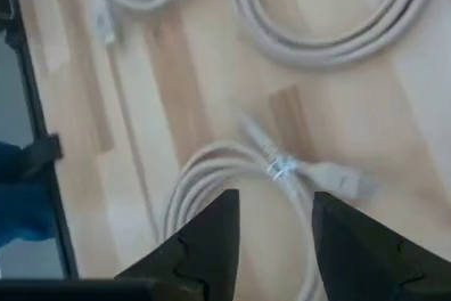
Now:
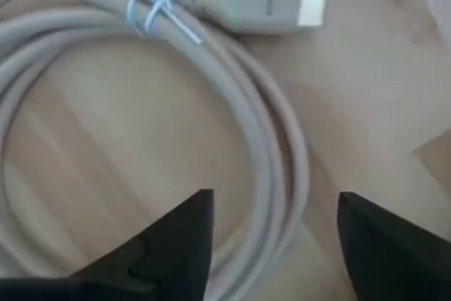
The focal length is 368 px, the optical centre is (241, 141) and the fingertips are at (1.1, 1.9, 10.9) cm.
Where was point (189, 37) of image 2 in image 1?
[292, 192]
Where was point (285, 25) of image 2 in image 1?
[348, 195]
